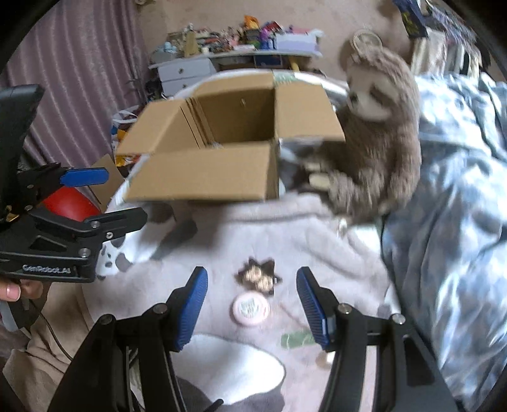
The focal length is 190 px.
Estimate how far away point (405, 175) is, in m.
0.201
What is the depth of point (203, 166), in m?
0.191
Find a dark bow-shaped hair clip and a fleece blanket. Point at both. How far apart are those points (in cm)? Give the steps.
Dark bow-shaped hair clip: pixel (258, 276), depth ≈ 27.8 cm
Fleece blanket: pixel (304, 241), depth ≈ 30.3 cm
Gap in the image plane ≈ 8.8 cm
Depth gap = 30.3 - 27.8 = 2.5 cm
Distance = √(gap in the image plane² + depth gap²) = √(8.8² + 2.5²) = 9.1 cm
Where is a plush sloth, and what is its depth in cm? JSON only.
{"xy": [377, 133], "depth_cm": 22.5}
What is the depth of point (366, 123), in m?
0.235
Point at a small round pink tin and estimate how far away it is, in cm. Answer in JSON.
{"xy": [251, 309], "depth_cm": 25.0}
